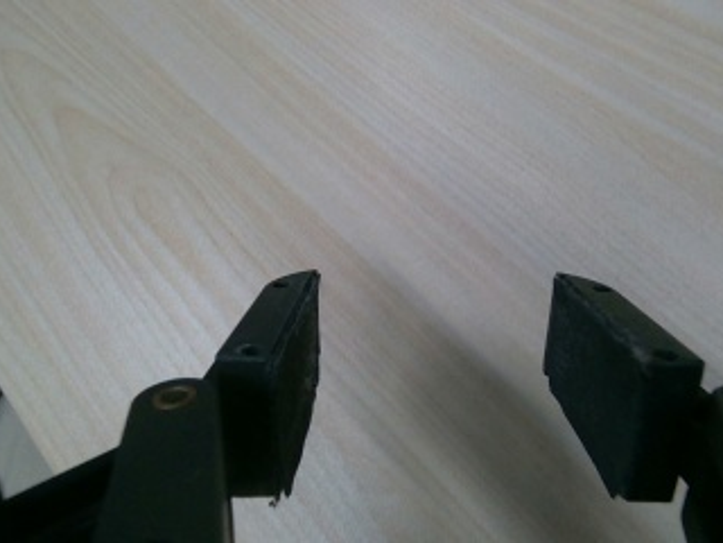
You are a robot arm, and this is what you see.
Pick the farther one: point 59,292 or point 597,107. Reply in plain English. Point 59,292, by depth.
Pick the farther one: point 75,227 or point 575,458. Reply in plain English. Point 75,227, by depth.
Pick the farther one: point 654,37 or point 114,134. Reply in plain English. Point 114,134, by depth.
